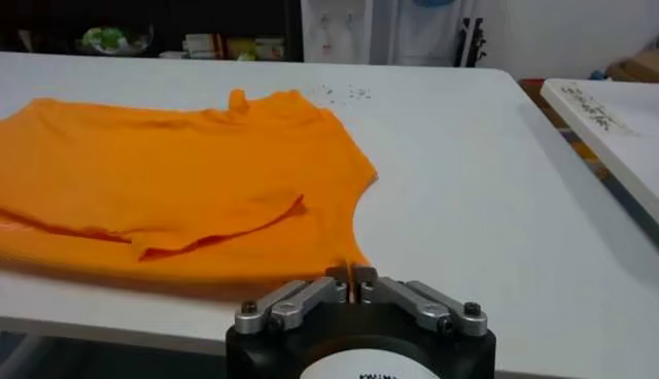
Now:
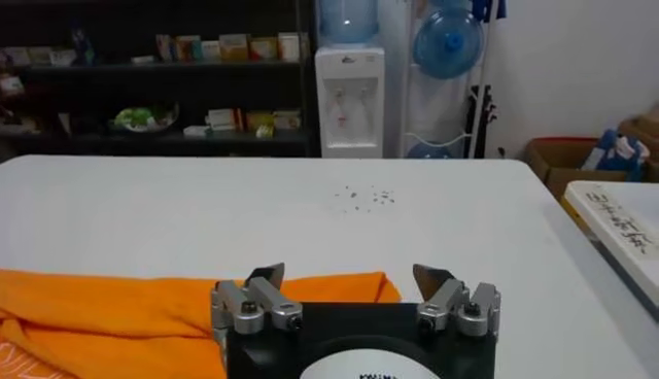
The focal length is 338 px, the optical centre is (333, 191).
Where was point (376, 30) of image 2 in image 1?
out of view
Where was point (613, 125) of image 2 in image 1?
[600, 67]
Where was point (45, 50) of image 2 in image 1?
out of view
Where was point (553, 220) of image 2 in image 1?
[526, 116]
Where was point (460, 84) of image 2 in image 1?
[453, 17]
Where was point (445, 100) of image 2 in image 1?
[435, 34]
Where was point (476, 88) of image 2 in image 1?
[467, 20]
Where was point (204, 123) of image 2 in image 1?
[181, 48]
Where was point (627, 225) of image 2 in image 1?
[596, 110]
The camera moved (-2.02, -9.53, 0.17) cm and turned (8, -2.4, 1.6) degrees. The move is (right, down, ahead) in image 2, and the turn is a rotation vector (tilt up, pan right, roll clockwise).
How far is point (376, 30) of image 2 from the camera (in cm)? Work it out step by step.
Same point in image 1: out of view, so can't triangulate
Depth by eye: about 146.5 cm
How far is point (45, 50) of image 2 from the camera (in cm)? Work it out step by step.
Same point in image 1: out of view, so can't triangulate
Depth by eye: about 186.7 cm
